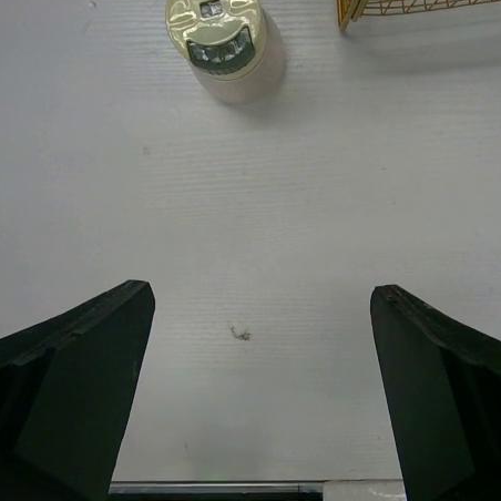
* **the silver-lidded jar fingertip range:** 0.13 m
